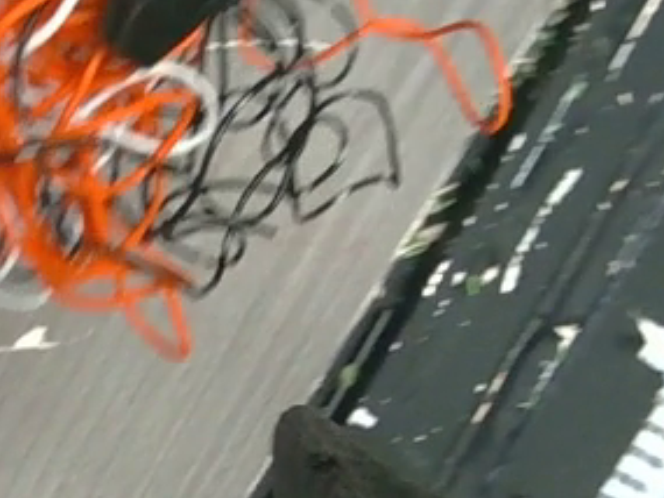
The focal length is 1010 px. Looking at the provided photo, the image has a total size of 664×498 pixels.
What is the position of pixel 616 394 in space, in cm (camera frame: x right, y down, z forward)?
(10.3, 5.5, 40.7)

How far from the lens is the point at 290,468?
0.137 metres

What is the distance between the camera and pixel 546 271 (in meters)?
0.394

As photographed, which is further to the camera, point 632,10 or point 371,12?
point 632,10

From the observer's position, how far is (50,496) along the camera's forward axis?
13.88 inches

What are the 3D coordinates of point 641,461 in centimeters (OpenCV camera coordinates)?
(11.4, 8.2, 41.4)

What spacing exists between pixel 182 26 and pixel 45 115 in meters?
0.028

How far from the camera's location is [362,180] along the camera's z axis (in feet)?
1.215

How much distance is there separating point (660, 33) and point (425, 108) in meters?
0.089

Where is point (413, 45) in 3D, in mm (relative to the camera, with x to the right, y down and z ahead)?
(26, -71, 369)

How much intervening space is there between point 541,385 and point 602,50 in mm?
123

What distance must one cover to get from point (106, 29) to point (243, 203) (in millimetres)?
189

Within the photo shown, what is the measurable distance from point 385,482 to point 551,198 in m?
0.293

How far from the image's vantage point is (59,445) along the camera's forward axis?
351 millimetres

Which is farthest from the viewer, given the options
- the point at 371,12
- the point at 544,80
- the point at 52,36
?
the point at 544,80

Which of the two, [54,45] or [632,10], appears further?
[632,10]

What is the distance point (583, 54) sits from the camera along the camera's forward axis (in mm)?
388

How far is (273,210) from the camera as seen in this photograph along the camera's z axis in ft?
1.187

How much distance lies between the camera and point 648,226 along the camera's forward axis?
401 mm

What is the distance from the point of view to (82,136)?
0.168 m

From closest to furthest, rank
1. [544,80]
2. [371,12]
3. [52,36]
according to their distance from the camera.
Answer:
[52,36], [371,12], [544,80]

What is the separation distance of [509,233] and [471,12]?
0.262 feet
